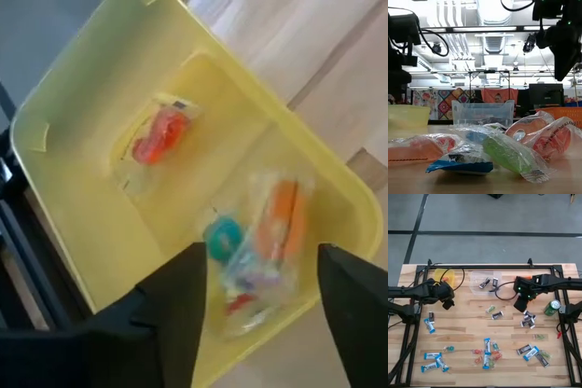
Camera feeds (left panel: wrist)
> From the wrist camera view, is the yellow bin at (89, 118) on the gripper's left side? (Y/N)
Y
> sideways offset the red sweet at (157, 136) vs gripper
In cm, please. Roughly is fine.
It comes to 6 centimetres to the left.
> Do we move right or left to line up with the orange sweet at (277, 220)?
The orange sweet at (277, 220)? right.
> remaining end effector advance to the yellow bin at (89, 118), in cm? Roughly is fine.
Approximately 13 centimetres.
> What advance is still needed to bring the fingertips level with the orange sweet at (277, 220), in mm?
Something like 64 millimetres.
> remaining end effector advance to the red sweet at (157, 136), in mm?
Approx. 126 millimetres.
